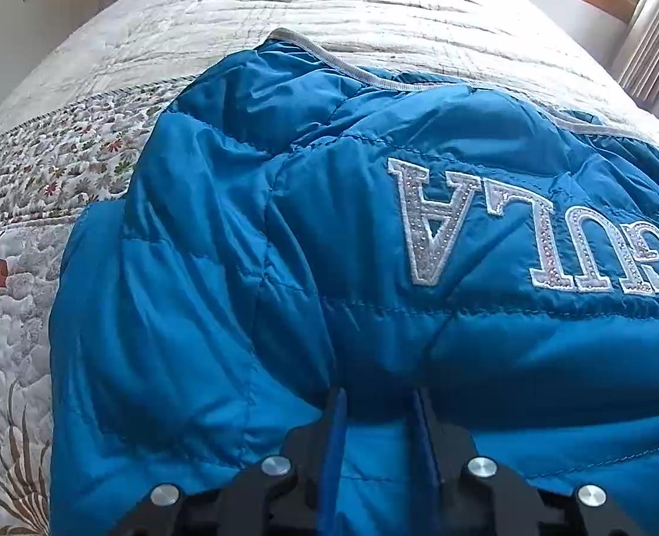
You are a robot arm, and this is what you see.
Q1. Pick the nearer of the point at column 324, row 94 and the point at column 559, row 62.
A1. The point at column 324, row 94 is nearer the lens.

Q2. Find the distance between the point at column 615, row 84 and the camera.
A2. About 15.3 inches from the camera.

Q3. In terms of distance from the camera, does the point at column 557, row 259 exceed the point at column 156, row 36?
A3. no

Q4. Judging from the image, how far is the point at column 615, row 84 from the point at column 562, row 263?
A4. The distance is about 20.7 inches.

Q5. How far do you reckon the point at column 156, row 36 is from the point at column 324, row 94?
A5. It's about 15.5 inches.

Q6. what is distance of the point at column 562, row 263 to the camera
A6. Somewhere near 4.9 inches.

Q7. please estimate depth for the point at column 502, row 337
A7. Estimated at 4.4 inches.

